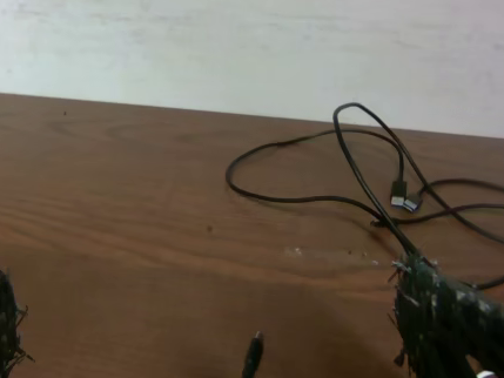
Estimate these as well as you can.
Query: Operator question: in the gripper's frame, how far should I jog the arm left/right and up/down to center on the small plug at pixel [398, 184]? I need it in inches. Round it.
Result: right: 9 inches, down: 5 inches
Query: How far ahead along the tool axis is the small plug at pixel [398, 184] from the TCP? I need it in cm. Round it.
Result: 33 centimetres
